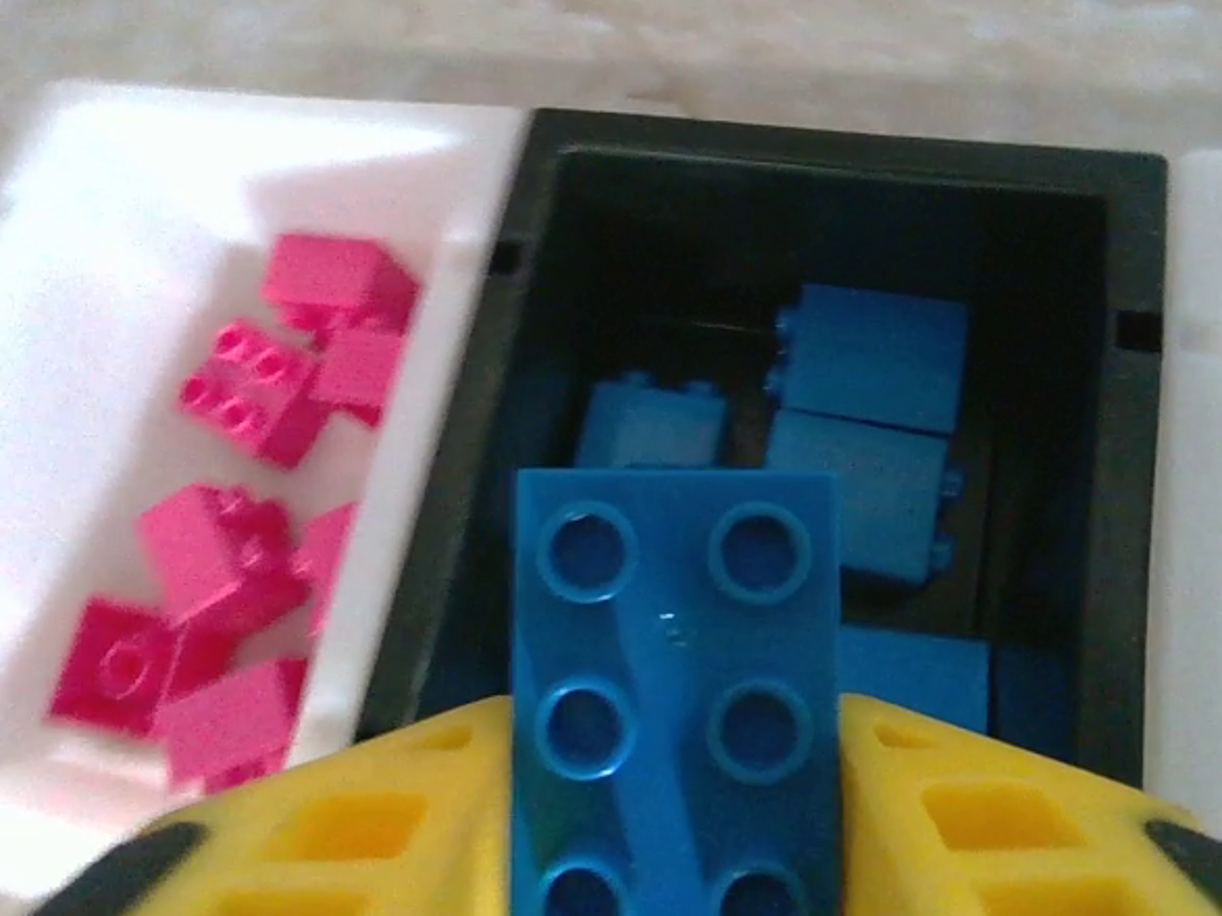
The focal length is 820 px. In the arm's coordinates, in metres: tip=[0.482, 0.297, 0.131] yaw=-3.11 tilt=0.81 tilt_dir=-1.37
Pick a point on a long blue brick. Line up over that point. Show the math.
Long blue brick: pixel (677, 629)
Spot straight below the gripper: (672, 738)
Offset right in the picture: about 0.003 m
Offset up in the picture: about 0.011 m
Picture right, in the arm's axes = (cos(yaw), sin(yaw)) = (cos(-3.11), sin(-3.11)) = (-1.000, -0.032)
Picture up, in the arm's axes = (-sin(yaw), cos(yaw)) = (0.032, -1.000)
Move = offset right * picture right + offset up * picture up = 0.003 * (-1.000, -0.032) + 0.011 * (0.032, -1.000) = (-0.003, -0.011) m
Target = tip + move = (0.482, 0.297) + (-0.003, -0.011) = (0.479, 0.286) m
Distance to move = sqrt((-0.003)^2 + (-0.011)^2) = 0.011 m
Lined up to begin with (within 0.02 m)? 0.011 < 0.02, so yes
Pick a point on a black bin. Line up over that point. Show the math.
Black bin: pixel (833, 146)
Spot straight below the gripper: (672, 738)
Offset right in the picture: about 0.026 m
Offset up in the picture: about 0.103 m
Picture right, in the arm's axes = (cos(yaw), sin(yaw)) = (cos(-3.11), sin(-3.11)) = (-1.000, -0.032)
Picture up, in the arm's axes = (-sin(yaw), cos(yaw)) = (0.032, -1.000)
Move = offset right * picture right + offset up * picture up = 0.026 * (-1.000, -0.032) + 0.103 * (0.032, -1.000) = (-0.023, -0.104) m
Target = tip + move = (0.482, 0.297) + (-0.023, -0.104) = (0.459, 0.193) m
Distance to move = sqrt((-0.023)^2 + (-0.104)^2) = 0.107 m
Lined up to begin with (within 0.02 m)? 0.107 >= 0.02, so no
